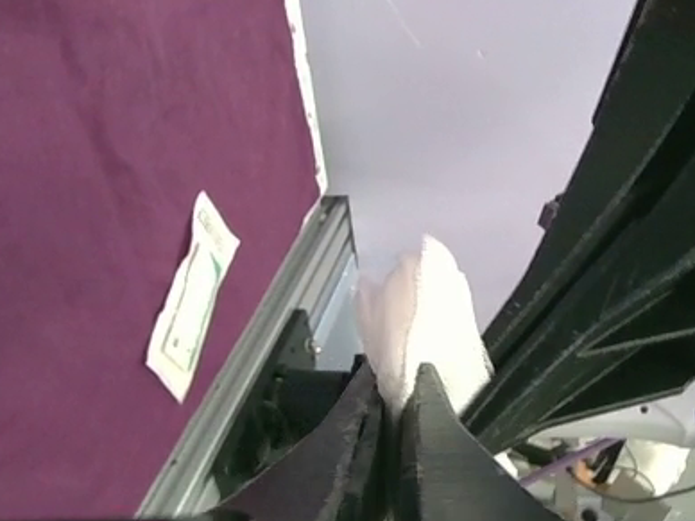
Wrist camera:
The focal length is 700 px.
what depth is point (550, 88) at -> 690 millimeters
what depth is point (525, 13) at -> 658 millimeters
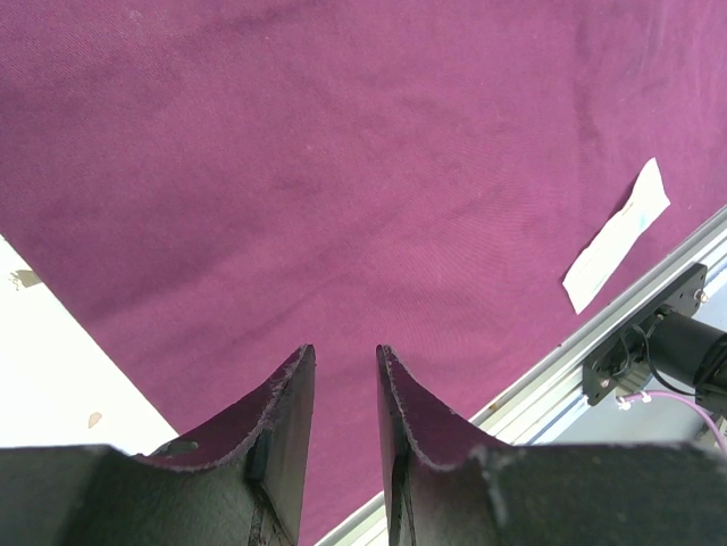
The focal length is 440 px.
what depth is point (546, 250) at -> 319 millimeters
what depth is point (495, 104) at -> 242 millimeters
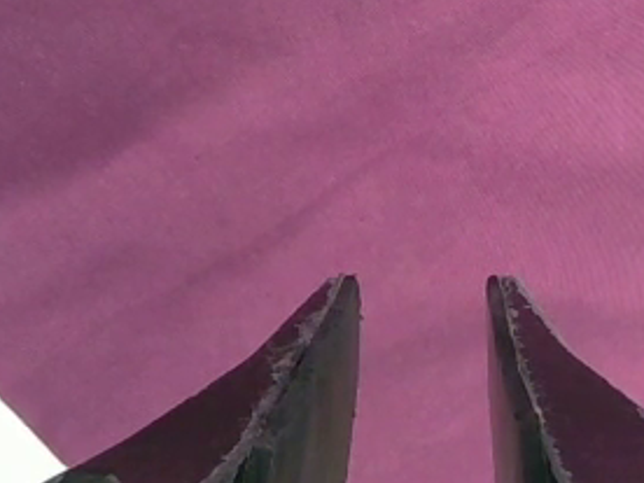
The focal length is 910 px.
what depth is point (449, 397) at -> 271 millimeters
what depth is point (344, 402) at -> 130 millimeters
